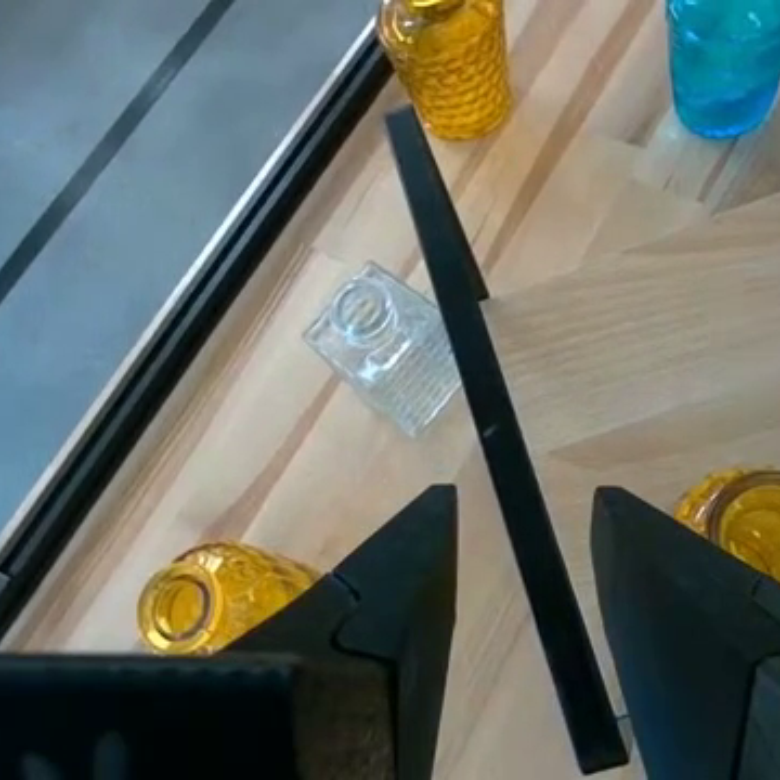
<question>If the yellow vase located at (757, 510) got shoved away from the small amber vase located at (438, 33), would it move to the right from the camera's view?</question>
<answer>yes</answer>
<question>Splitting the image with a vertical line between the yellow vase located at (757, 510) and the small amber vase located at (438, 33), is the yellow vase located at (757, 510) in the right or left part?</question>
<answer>right</answer>
